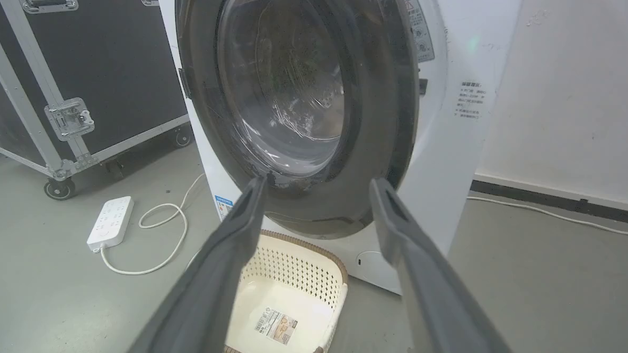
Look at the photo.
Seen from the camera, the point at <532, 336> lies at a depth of 52.3 cm.
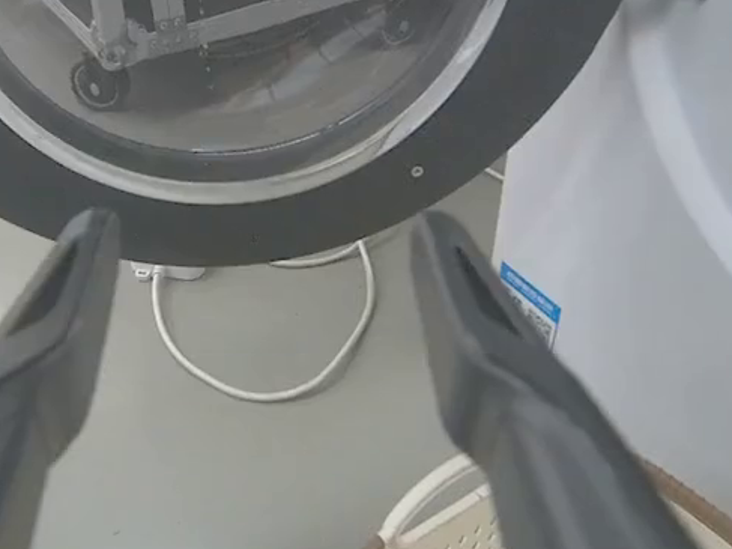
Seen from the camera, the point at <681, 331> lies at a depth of 53.1 cm.
